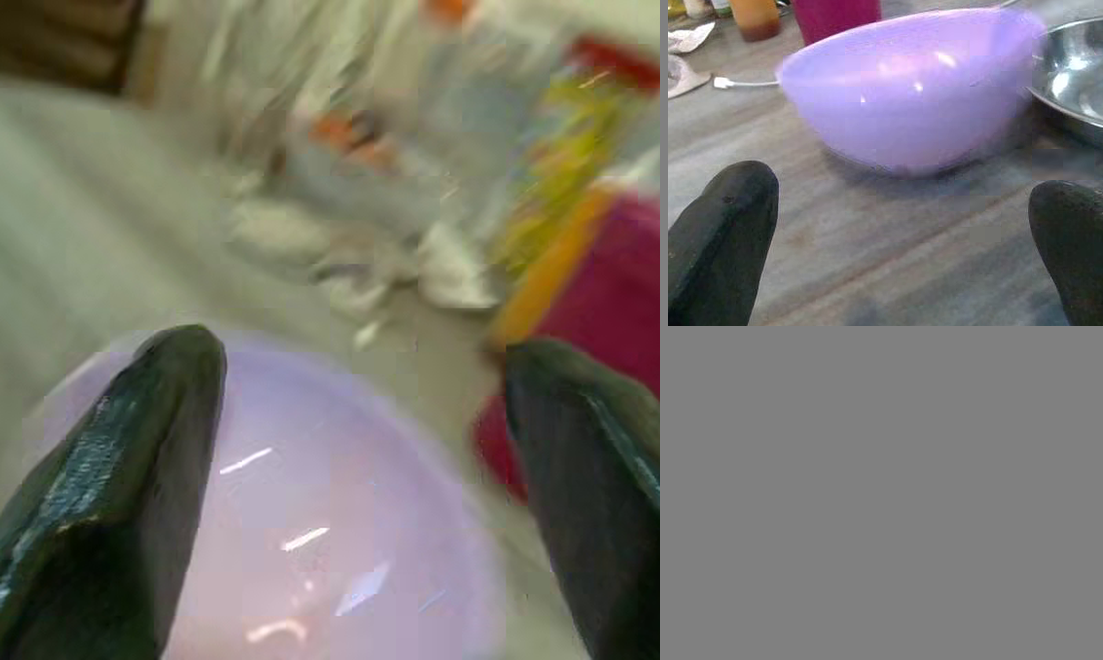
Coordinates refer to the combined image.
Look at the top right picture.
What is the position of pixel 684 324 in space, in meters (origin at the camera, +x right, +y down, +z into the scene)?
(-0.029, 0.023, 0.056)

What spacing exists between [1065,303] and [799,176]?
18.0 cm

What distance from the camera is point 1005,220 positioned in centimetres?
18.9

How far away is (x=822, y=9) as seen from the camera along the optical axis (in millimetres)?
354

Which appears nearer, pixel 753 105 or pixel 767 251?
pixel 767 251

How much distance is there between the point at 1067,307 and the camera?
0.284 feet

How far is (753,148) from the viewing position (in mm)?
273

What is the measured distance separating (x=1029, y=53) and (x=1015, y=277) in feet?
0.328

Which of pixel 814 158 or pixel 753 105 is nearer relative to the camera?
pixel 814 158

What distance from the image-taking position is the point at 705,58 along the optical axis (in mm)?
430

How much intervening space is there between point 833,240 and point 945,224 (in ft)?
0.182

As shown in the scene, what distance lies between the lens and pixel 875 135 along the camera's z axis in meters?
0.183

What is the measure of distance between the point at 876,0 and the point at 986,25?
181mm

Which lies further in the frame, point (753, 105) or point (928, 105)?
point (753, 105)

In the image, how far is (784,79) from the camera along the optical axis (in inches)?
7.93

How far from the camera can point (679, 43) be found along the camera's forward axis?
1.524 ft

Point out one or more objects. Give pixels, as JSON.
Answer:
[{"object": "lilac bowl", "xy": [911, 87]}]

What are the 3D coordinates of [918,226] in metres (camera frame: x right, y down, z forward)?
(0.016, 0.031, 0.194)
